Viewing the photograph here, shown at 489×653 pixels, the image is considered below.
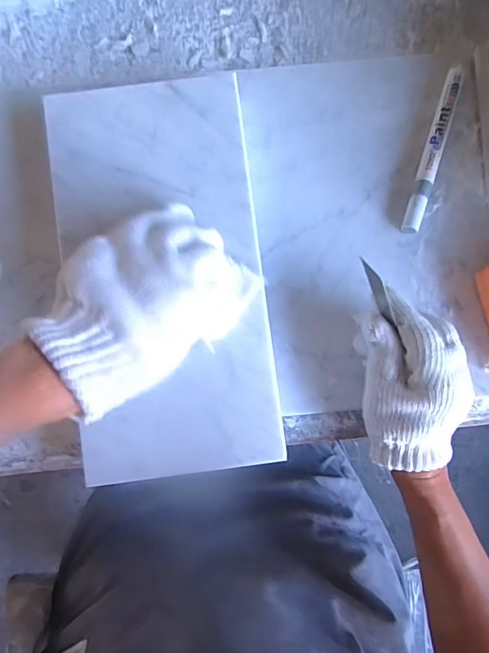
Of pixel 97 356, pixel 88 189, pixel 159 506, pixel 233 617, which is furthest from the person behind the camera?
pixel 159 506

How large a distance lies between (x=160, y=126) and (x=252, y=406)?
0.230 m

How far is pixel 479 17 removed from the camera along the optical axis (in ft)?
1.398

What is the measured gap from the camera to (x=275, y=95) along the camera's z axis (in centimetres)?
40.5

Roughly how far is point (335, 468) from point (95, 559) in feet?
0.886

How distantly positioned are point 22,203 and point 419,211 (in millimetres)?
346

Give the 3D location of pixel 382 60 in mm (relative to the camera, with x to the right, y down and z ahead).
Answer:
(123, -234, 415)

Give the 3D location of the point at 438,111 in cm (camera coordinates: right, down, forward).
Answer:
(16.5, -18.0, 39.1)

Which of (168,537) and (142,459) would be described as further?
(168,537)

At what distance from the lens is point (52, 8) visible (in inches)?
17.14

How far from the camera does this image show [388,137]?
0.396 m

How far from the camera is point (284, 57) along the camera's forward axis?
1.391ft

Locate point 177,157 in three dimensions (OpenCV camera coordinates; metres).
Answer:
(-0.052, -0.129, 0.360)

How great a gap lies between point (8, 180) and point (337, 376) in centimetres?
33.5

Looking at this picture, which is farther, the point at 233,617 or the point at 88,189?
the point at 88,189

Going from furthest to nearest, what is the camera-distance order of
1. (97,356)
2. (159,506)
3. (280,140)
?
(159,506)
(280,140)
(97,356)

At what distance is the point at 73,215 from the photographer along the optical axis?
0.353 metres

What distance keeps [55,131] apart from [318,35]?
249 millimetres

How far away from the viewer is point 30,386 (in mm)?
233

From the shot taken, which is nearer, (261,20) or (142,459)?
(142,459)

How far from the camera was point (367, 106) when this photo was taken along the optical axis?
0.402 meters

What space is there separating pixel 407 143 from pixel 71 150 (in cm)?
27.6

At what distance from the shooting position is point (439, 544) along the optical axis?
315 millimetres
